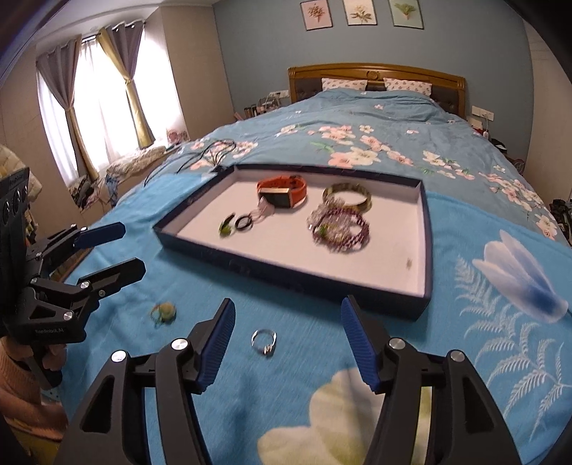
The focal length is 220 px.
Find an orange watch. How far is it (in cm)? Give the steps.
Position in the image: (281, 191)
Endpoints: (257, 193), (306, 190)
Size in pixels = sqrt((306 - 257)^2 + (193 - 190)^2) = 49 px
True size: about 6.2 cm
Distance from the camera = focal length * true size / size in pixels = 220 * 6.2 / 49 = 27.8 cm
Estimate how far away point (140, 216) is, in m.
0.323
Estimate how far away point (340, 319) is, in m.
0.156
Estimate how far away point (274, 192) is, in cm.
26.3
